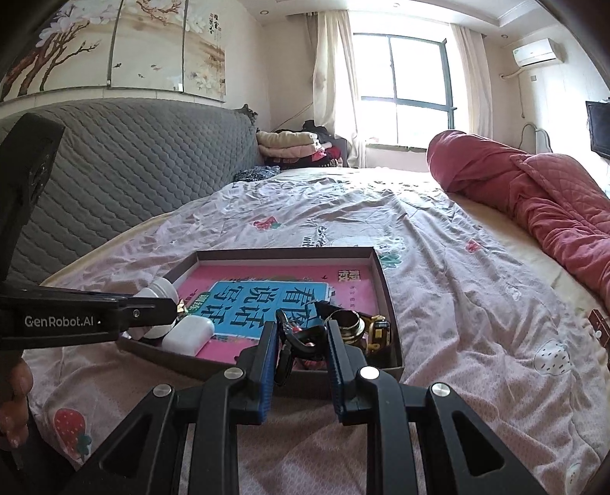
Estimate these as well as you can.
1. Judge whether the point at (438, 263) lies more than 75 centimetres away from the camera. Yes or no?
No
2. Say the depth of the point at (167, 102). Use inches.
34.6 inches or so.
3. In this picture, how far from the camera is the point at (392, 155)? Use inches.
Roughly 103.5 inches from the viewpoint.
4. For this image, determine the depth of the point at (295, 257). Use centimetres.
The camera is 36.9 centimetres from the point at (295, 257).
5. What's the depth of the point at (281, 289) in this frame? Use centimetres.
The camera is 31.1 centimetres from the point at (281, 289).
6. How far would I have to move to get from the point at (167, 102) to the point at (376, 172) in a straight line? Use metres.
My estimate is 1.296 metres.
